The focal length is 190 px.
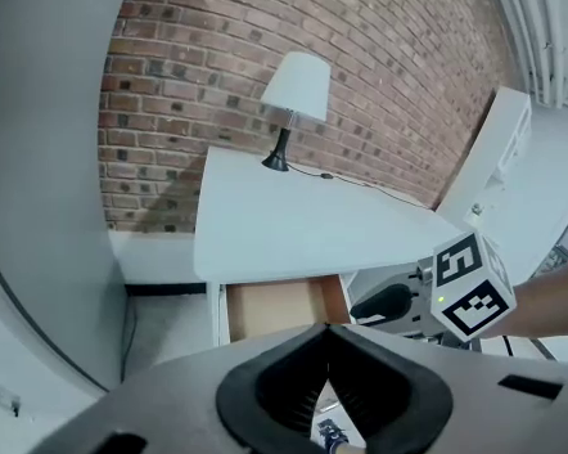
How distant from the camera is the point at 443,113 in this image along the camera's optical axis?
0.89m

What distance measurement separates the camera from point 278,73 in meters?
0.49

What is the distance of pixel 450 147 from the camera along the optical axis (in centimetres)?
108.7

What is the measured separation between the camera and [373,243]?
418mm

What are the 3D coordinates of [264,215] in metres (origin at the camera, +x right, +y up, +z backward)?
(-0.040, 0.023, -0.388)

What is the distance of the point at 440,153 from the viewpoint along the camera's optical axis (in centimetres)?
108.8

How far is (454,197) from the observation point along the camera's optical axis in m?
1.23

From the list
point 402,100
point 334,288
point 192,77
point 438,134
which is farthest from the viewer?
point 438,134

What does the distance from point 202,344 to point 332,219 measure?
832 mm

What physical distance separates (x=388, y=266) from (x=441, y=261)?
25.9cm

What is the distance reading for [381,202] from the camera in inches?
29.22

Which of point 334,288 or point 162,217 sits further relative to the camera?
point 162,217

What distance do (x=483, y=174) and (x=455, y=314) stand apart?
1.70m

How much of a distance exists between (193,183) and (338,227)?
613 millimetres

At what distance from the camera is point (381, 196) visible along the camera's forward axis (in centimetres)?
83.5

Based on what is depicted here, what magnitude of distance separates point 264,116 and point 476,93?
1.60 m

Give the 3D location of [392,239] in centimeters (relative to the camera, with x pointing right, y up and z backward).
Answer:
(29.2, -3.6, -47.1)

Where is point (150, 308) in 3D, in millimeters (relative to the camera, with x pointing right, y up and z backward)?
(-679, -395, -879)

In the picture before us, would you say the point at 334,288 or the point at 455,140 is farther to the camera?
the point at 455,140

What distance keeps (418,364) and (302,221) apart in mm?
369

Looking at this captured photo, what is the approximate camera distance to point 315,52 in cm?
58.1

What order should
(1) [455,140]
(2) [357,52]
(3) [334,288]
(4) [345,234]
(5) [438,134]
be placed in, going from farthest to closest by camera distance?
(1) [455,140] → (5) [438,134] → (2) [357,52] → (3) [334,288] → (4) [345,234]

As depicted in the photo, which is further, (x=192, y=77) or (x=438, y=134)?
(x=438, y=134)
